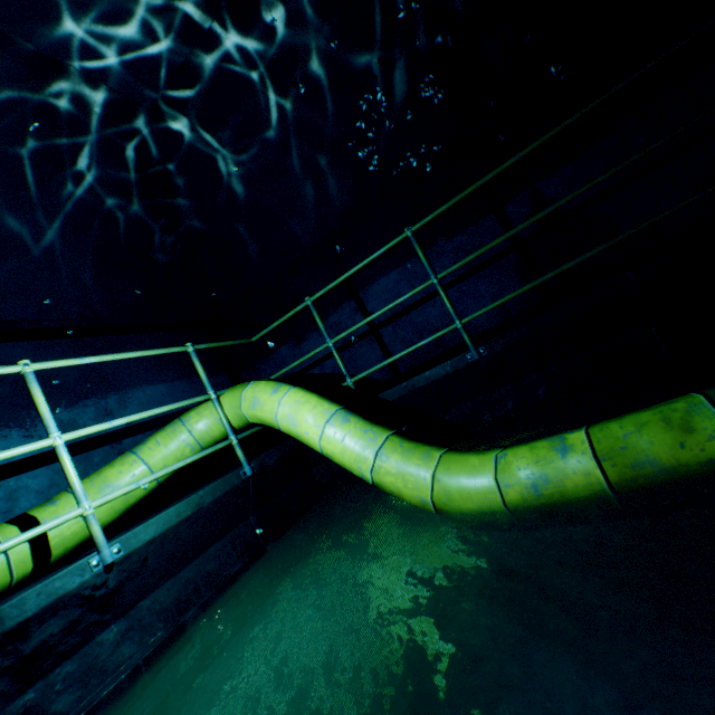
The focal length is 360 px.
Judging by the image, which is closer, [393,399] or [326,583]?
[326,583]

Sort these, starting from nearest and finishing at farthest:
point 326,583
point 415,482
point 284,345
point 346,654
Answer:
1. point 346,654
2. point 415,482
3. point 326,583
4. point 284,345

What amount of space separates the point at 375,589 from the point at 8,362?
12.4 ft

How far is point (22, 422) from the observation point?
322 centimetres

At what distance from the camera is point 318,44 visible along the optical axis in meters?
3.76

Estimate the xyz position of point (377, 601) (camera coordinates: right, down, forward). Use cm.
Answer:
(11, 141, 206)

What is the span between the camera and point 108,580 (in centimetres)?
215

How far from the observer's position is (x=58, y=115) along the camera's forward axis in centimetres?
337

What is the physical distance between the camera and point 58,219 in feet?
12.3

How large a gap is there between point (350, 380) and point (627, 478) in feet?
8.16

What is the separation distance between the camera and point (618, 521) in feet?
5.65

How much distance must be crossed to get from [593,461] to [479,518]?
72 cm

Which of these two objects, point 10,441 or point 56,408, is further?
point 56,408

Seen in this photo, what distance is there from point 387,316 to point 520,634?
4028 mm

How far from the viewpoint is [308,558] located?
3191 millimetres

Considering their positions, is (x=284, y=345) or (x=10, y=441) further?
(x=284, y=345)

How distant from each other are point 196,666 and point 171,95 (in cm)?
506

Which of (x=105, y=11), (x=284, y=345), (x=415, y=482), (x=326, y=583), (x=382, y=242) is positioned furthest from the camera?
(x=284, y=345)

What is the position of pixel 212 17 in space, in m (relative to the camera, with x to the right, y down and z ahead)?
(-1.32, -3.10, 3.26)

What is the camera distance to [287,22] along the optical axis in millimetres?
3564

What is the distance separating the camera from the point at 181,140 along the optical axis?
4.24 m

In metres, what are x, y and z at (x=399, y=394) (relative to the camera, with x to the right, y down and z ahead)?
(0.42, 0.37, 3.55)

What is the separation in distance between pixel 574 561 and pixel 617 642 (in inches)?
17.6
